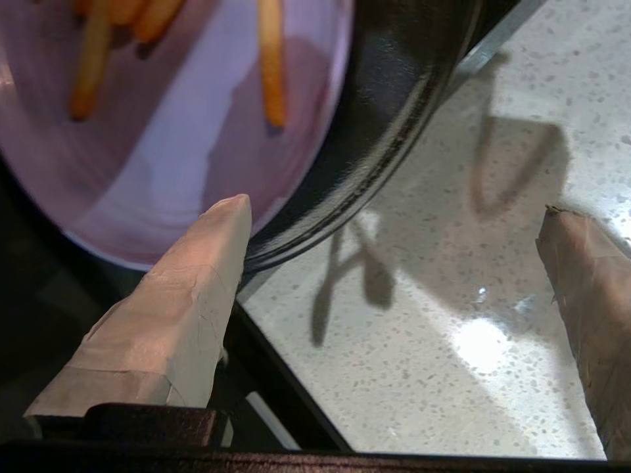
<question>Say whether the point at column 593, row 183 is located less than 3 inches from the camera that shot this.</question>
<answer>nope</answer>
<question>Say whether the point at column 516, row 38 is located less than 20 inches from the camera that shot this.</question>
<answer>yep</answer>
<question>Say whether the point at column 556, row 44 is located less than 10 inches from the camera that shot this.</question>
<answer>yep</answer>
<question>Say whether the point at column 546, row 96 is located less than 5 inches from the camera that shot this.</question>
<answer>nope</answer>
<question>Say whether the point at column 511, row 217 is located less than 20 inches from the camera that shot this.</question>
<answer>yep</answer>
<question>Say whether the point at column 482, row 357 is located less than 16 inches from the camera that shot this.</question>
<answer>yep</answer>
